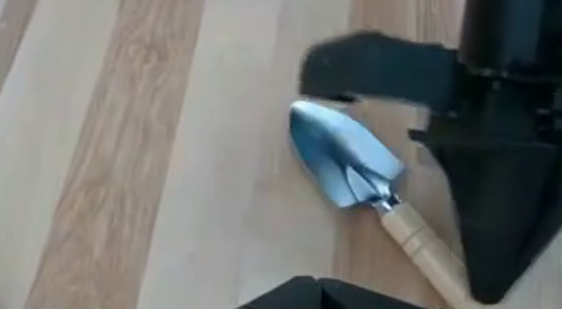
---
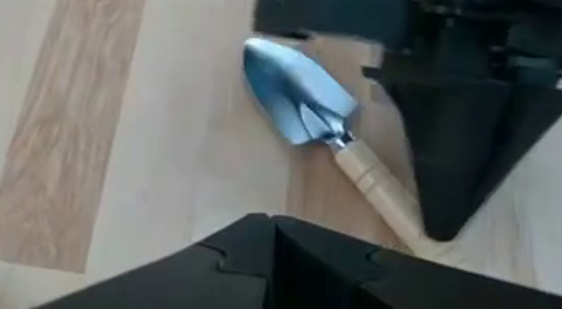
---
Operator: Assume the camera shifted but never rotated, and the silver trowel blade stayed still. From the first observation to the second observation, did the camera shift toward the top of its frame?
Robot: No.
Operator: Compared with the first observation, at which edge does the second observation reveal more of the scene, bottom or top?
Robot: Bottom.
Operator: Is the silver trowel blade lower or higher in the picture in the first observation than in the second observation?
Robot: Lower.
